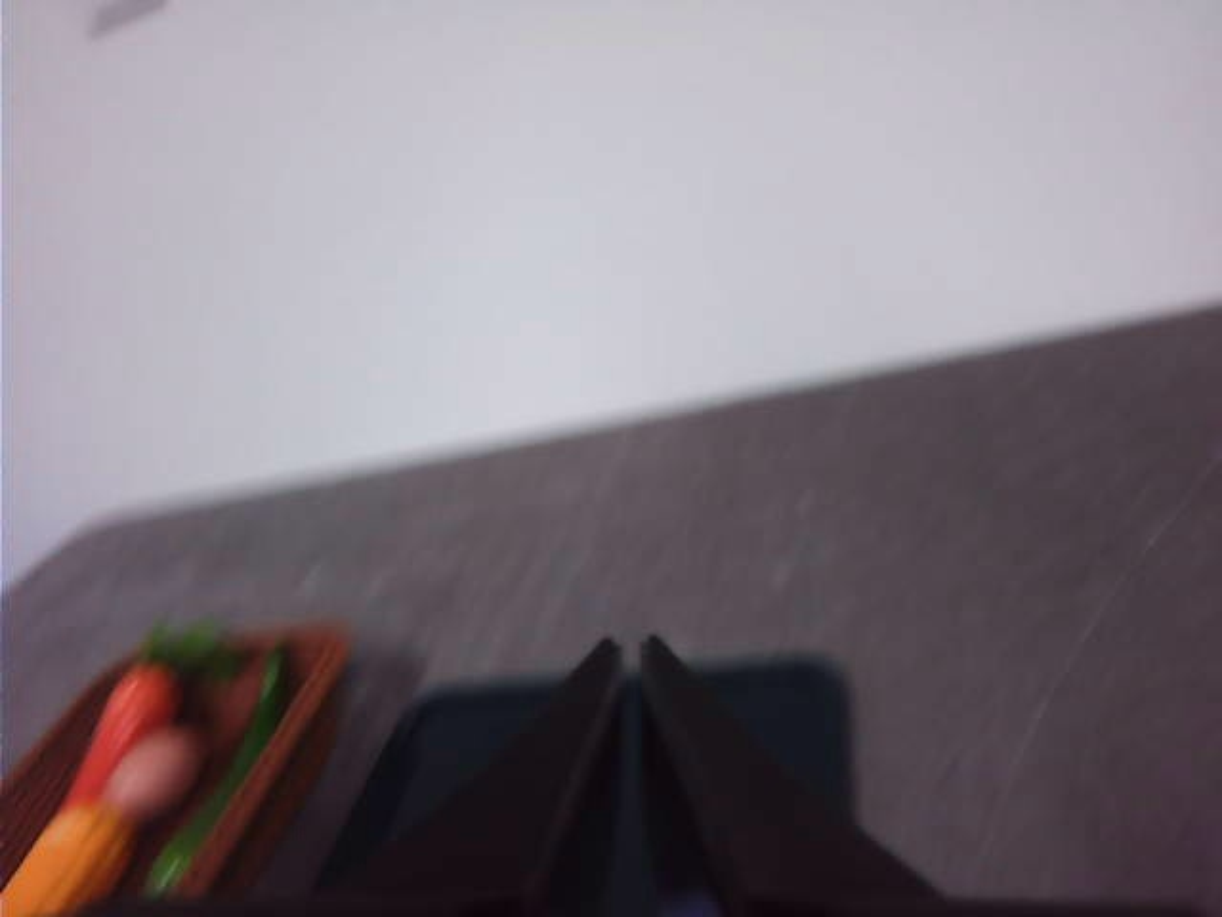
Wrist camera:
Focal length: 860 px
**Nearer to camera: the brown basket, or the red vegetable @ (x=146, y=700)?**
brown basket

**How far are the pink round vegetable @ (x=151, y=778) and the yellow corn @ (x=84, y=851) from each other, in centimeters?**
4.8

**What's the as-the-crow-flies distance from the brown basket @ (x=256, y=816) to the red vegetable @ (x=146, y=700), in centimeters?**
12.7

